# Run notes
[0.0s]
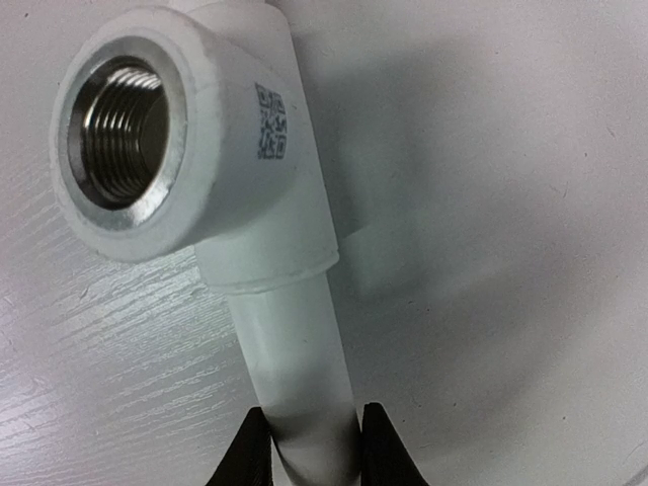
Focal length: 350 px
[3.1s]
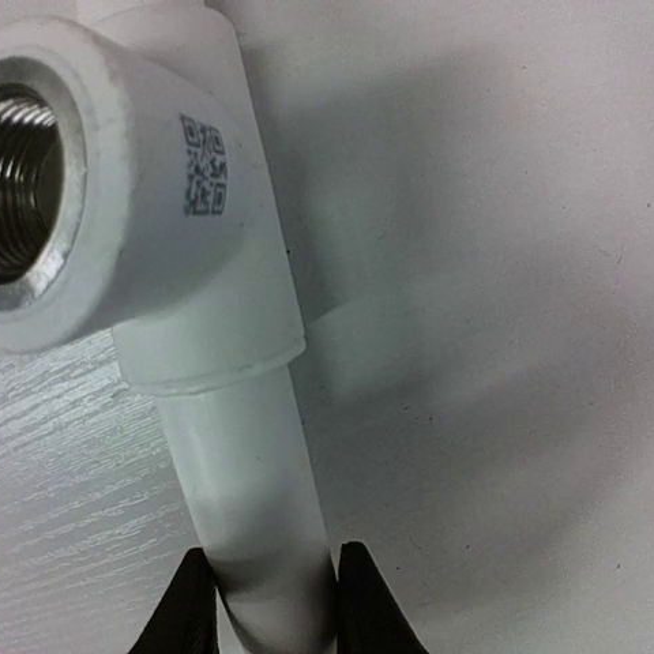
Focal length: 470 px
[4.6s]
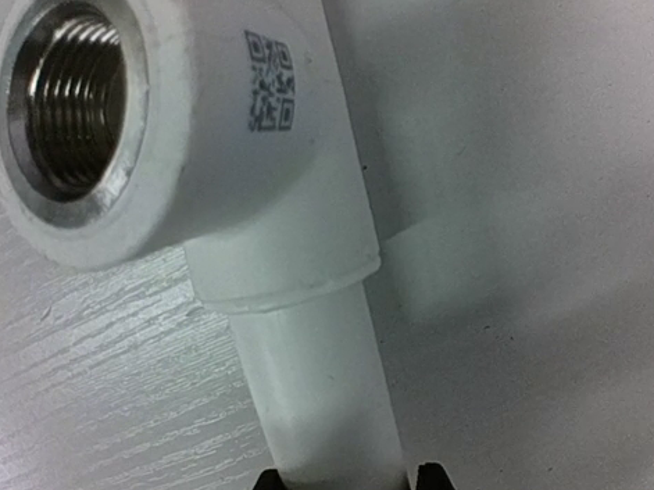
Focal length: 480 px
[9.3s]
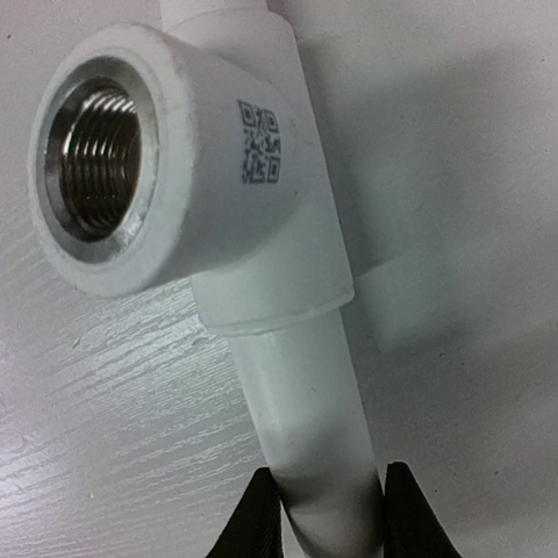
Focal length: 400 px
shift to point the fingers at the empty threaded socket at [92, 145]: left: 37 mm and up: 83 mm
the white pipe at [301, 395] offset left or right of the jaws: left: 9 mm
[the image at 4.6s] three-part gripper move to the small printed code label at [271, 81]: left: 12 mm, up: 81 mm and back: 7 mm
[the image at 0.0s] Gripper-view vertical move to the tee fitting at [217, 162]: up
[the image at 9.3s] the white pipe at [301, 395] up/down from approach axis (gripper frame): up: 33 mm
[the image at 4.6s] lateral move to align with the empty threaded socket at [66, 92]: left: 37 mm
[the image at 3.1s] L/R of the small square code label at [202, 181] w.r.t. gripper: left
